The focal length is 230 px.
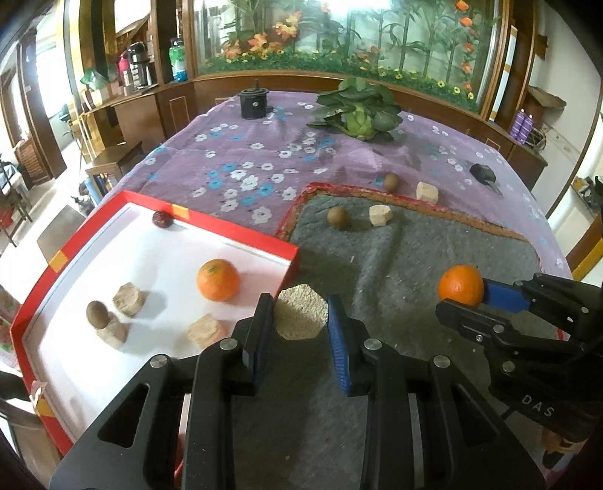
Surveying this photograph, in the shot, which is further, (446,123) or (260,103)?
(446,123)

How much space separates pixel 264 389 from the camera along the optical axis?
0.452 feet

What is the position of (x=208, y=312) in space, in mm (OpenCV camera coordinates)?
(-72, 53, 171)

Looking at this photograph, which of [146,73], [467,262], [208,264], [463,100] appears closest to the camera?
[208,264]

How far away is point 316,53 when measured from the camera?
3.200ft

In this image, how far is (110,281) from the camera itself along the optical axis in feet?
0.592

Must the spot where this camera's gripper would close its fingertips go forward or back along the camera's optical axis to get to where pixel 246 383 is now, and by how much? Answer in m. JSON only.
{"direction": "back", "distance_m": 0.065}

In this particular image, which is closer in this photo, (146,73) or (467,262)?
(467,262)

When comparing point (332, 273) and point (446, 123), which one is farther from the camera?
point (446, 123)

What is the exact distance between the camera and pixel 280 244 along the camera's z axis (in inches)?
7.42

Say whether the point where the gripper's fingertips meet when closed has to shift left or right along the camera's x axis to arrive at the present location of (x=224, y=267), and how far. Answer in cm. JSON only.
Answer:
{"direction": "left", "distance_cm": 5.6}

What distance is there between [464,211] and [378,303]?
0.220m

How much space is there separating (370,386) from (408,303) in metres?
0.143

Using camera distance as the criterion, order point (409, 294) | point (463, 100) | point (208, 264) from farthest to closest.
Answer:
point (463, 100) > point (409, 294) > point (208, 264)

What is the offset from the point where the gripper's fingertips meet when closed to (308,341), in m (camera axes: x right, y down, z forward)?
(0.008, 0.037, 0.034)

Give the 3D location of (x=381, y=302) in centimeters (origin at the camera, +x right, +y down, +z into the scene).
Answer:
(7.2, 4.9, 18.9)

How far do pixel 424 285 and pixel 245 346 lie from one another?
0.620 feet

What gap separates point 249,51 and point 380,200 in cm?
131.2

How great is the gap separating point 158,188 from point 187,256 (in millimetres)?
160

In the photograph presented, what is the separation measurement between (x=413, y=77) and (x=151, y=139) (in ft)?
5.586

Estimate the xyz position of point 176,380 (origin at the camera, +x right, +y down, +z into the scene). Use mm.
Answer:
(-43, 47, 63)

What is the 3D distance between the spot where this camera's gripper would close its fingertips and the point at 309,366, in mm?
56

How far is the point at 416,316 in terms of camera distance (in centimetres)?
18.0

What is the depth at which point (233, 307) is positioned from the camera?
0.578 feet

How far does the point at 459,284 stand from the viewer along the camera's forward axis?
0.121m

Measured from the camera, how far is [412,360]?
2.85 inches

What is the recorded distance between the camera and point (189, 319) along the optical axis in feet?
0.542
